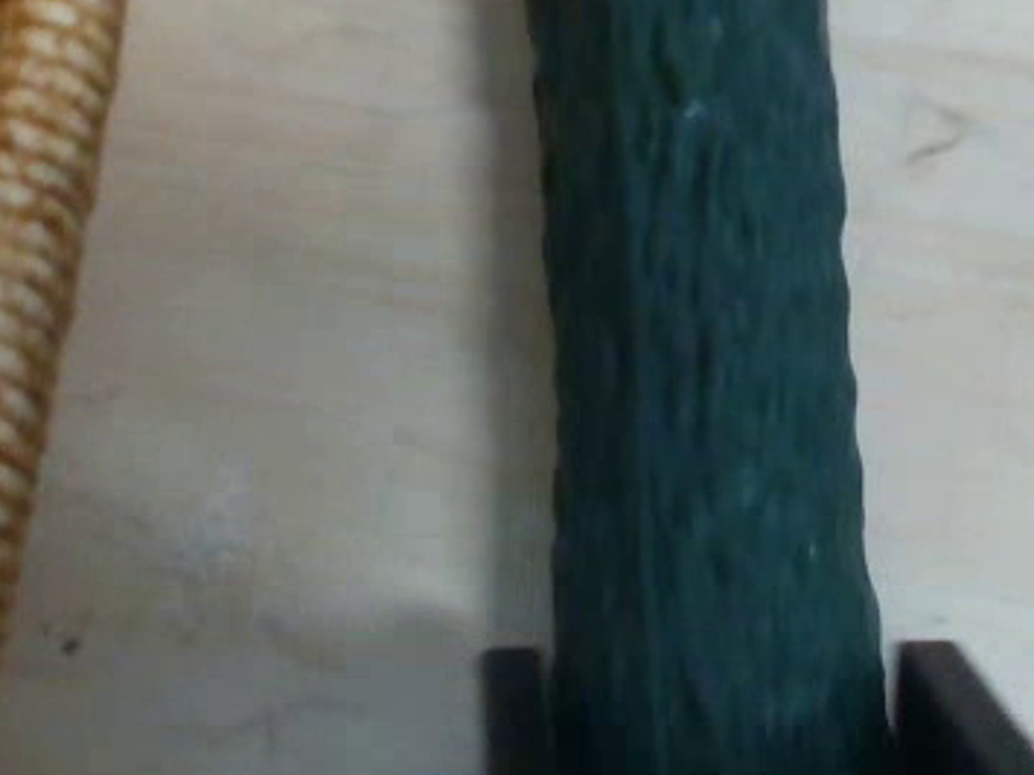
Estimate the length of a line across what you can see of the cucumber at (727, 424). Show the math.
Physical span ≈ 3.3 cm
Edge pixels: (556, 433), (856, 418)
Apparent span = sqrt((856 - 556)^2 + (433 - 418)^2) = 300 px
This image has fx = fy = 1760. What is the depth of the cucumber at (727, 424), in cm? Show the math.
Depth = focal length * physical span / apparent span = 1760 * 3.3 / 300 = 19.4 cm
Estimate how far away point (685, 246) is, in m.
0.194
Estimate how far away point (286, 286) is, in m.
0.229
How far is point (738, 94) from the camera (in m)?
0.200
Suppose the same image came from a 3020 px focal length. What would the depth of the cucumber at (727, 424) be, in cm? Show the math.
Depth = focal length * physical span / apparent span = 3020 * 3.3 / 300 = 33.2 cm
